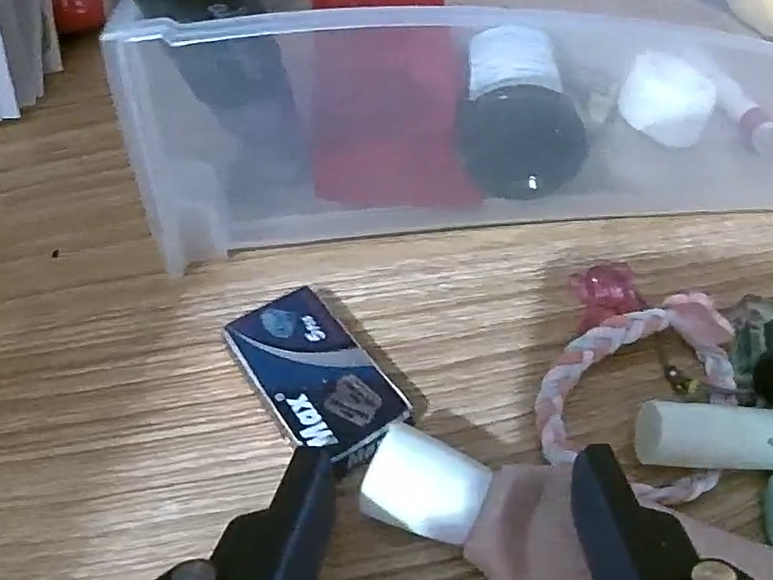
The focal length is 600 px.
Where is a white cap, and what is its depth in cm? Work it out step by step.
Location: (456, 505)
Endpoints: (369, 462), (480, 512)
Apparent size = √((480 - 369)² + (512 - 462)²) = 122 px
Physical size ≈ 2.4 cm
Depth = focal length × physical size / apparent size = 600 × 2.4 / 122 = 11.8 cm
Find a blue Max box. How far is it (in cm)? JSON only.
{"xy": [320, 387], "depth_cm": 13.8}
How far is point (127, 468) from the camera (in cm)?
12.5
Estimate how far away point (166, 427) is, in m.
0.133
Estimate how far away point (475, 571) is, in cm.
12.3
